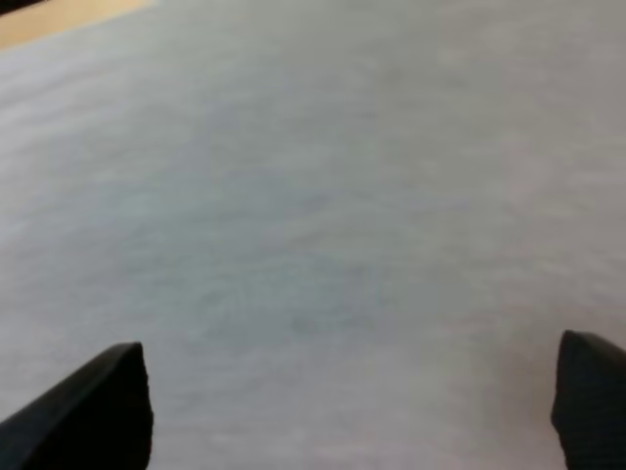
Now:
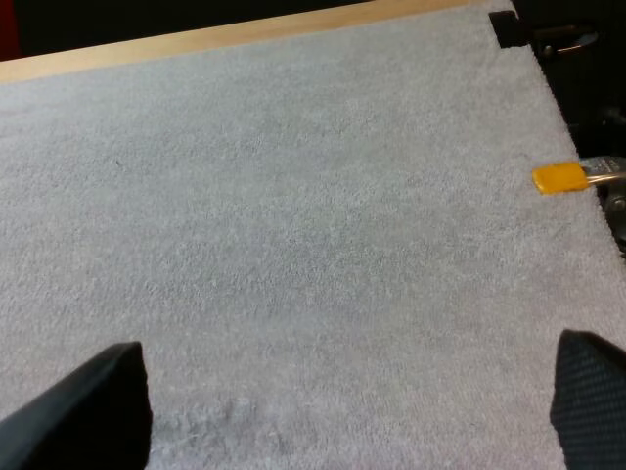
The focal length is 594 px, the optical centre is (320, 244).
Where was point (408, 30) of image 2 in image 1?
out of view
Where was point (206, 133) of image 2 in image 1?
[307, 92]
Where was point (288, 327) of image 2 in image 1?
[450, 376]
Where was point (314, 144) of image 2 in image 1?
[448, 101]
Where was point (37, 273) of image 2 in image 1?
[154, 288]
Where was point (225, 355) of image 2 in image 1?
[382, 410]
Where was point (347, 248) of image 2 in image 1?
[511, 263]
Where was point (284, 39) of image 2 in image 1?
out of view
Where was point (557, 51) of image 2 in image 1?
out of view
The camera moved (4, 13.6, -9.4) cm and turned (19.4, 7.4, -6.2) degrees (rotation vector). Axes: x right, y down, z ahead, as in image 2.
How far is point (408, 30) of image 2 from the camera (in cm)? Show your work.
Match in image 1: out of view, so can't triangulate
Estimated depth ≈ 58.4 cm
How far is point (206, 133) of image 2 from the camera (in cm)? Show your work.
Match in image 1: (307, 92)
Lens distortion: small
Without the rotation = (307, 92) rotated by (-19.4, -7.4, 6.2) degrees = (236, 291)
Disparity in y = 291 - 133 = 158 px
Pixels from centre = 291 - 244 = 47 px
Depth = (focal length · move down - pixels from centre · move ahead) / disparity = (594 · 13.6 - 47 · (-9.4)) / 158 = (8078.4 - (-441.8)) / 158 = 8520.2 / 158 = 53.9 cm
